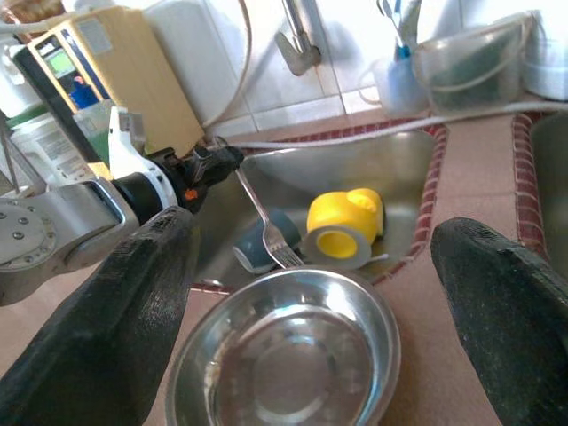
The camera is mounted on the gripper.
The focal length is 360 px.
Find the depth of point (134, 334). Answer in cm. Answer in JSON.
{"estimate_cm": 6.3}
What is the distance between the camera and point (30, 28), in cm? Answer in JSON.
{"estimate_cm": 58.3}
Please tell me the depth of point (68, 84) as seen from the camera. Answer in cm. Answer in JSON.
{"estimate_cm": 61.0}
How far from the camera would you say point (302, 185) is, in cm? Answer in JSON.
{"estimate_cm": 63.2}
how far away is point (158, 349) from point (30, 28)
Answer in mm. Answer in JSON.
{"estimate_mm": 720}
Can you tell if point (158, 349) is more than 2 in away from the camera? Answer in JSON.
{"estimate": true}
